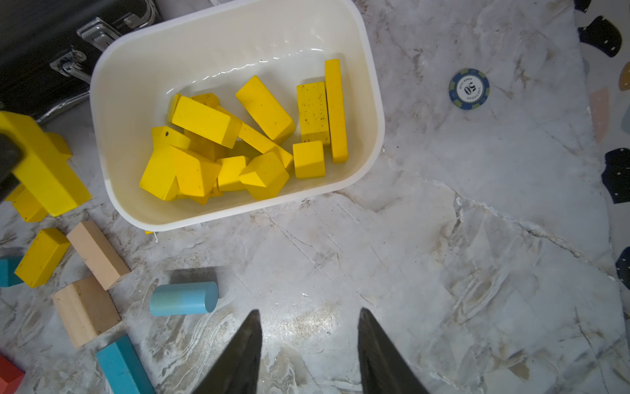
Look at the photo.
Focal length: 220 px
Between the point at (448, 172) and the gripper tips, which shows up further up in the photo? the point at (448, 172)
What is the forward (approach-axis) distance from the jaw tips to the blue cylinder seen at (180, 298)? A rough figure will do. 10 centimetres
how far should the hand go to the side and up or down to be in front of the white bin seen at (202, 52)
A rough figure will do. left by 11 centimetres, up by 11 centimetres
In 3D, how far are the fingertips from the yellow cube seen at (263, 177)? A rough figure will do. 13 centimetres
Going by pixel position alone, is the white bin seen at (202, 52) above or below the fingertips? above
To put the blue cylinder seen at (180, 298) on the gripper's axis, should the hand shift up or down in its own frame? down
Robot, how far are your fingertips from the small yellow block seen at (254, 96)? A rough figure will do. 20 centimetres
